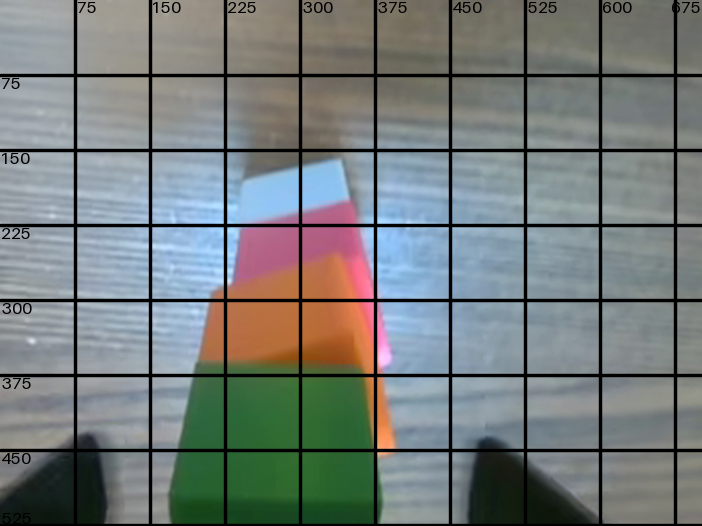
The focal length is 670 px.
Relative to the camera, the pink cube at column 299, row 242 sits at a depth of 13.6 centimeters.
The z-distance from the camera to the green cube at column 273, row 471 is 8.2 centimeters.
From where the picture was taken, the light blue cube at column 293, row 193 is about 15.6 centimeters away.
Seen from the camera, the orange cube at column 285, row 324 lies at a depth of 10.9 centimeters.
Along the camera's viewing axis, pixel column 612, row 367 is 20.6 centimeters out.
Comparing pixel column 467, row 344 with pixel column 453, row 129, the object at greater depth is pixel column 467, row 344.
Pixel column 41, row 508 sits 7.7 centimeters from the camera.
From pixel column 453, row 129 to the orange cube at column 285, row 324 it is 8.1 centimeters.
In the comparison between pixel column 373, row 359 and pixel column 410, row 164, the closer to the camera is pixel column 373, row 359.
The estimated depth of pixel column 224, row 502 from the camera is 7.8 centimeters.
